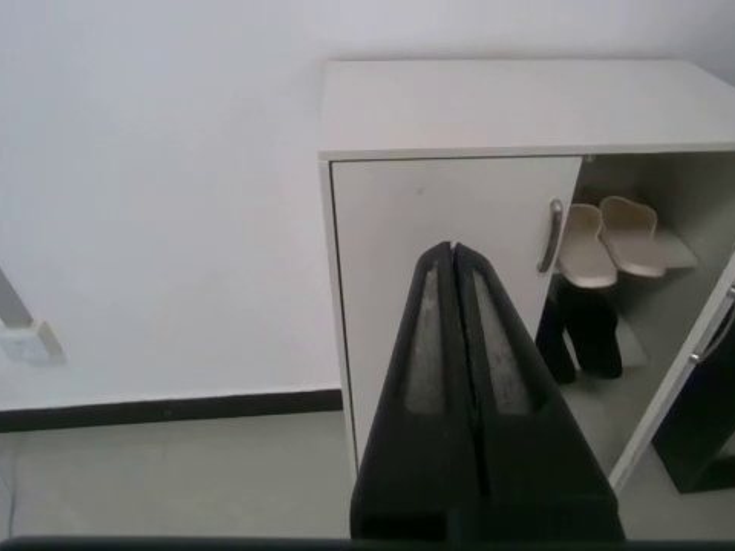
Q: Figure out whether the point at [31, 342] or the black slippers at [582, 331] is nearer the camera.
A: the black slippers at [582, 331]
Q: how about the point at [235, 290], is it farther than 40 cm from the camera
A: yes
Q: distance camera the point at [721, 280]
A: 65.0 cm
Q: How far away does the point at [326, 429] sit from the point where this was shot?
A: 116.0 cm
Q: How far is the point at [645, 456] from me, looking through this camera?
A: 112.3 cm
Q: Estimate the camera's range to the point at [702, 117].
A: 55.8 cm
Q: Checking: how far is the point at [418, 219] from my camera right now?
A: 54.9 cm
